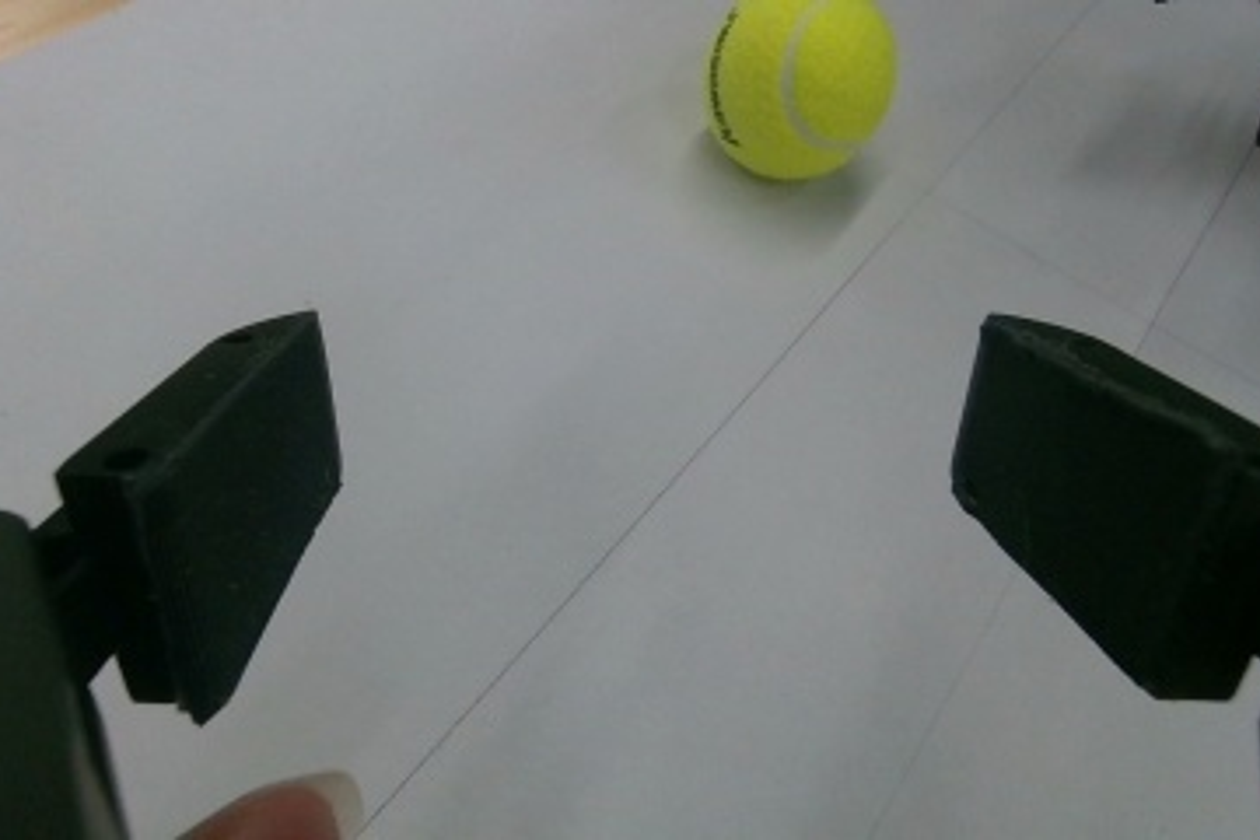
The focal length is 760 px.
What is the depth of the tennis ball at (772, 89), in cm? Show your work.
Actual size ≈ 6.0 cm
Edges: (708, 89), (890, 89)
Apparent size = 890 - 708 = 182 px
Distance = focal length × actual size / apparent size = 760 × 6.0 / 182 = 25.1 cm
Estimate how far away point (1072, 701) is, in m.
0.200
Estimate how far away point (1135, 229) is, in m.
0.296
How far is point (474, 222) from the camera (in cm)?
26.5
